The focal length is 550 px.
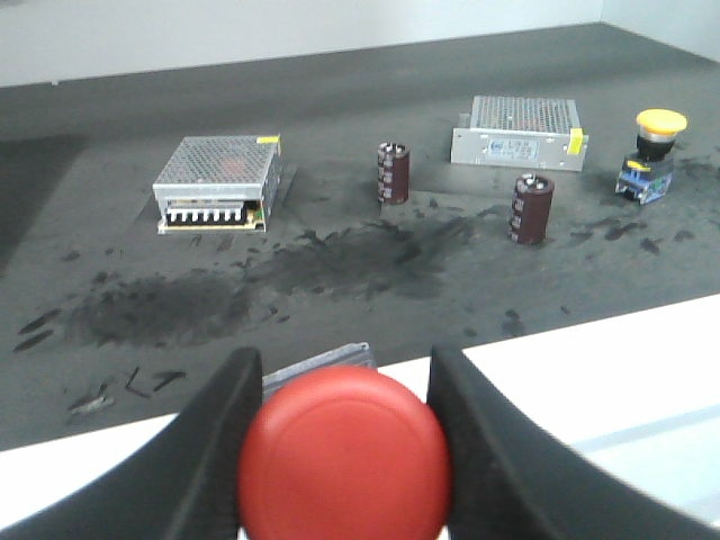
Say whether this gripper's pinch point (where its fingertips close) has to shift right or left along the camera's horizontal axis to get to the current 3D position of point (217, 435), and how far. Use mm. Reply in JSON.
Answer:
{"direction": "left", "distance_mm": 19}

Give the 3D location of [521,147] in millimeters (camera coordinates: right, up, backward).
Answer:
(174, 97, -559)

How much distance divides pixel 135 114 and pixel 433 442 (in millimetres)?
747

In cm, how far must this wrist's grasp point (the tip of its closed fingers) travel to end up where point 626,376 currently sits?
25.2

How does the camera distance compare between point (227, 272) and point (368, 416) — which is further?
point (227, 272)

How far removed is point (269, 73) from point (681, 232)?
62.8 centimetres

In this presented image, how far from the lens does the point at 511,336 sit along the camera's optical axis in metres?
0.37

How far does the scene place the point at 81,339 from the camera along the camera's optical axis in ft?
1.26

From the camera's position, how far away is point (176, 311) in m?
0.41

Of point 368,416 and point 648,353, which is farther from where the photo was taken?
point 648,353

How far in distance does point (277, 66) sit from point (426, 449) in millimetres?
880

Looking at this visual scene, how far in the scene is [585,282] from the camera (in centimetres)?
41.5

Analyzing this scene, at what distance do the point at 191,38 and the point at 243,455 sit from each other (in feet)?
3.00

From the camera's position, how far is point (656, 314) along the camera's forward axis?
1.144ft

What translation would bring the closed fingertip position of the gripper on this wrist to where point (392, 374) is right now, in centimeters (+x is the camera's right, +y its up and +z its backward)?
(2.5, -4.3, -19.4)

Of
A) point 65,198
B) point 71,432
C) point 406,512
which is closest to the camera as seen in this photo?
point 406,512

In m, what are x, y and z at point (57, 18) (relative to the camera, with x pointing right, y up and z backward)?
(-0.432, 0.337, -0.832)

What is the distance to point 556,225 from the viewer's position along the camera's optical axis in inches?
18.94

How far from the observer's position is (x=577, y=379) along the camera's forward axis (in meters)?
0.31

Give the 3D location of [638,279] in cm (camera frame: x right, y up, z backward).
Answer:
(21.5, -2.6, -41.6)

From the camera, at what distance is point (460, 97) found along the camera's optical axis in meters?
0.76

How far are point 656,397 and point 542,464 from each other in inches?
10.98

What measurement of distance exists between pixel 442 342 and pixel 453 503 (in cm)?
27.4

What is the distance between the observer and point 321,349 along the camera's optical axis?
14.45 inches

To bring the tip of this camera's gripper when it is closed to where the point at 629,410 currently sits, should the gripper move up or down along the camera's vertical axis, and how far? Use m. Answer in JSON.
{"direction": "down", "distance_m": 0.060}

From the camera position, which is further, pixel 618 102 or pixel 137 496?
pixel 618 102

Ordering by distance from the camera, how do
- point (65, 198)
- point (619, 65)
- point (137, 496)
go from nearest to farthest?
point (137, 496) → point (65, 198) → point (619, 65)
